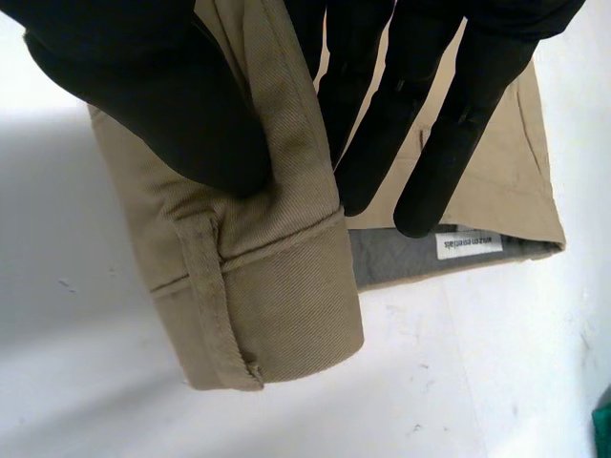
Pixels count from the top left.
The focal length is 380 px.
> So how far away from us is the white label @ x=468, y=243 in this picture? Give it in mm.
That's 263 mm.
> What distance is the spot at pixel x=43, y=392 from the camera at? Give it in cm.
13.7 cm, roughly.
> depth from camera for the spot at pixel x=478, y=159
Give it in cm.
The camera is 27.3 cm from the spot at pixel x=478, y=159.
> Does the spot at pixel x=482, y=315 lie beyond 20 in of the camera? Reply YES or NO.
NO
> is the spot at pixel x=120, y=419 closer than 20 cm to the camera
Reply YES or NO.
YES
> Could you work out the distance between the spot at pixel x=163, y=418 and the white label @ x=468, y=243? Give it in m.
Somewhere around 0.215 m.
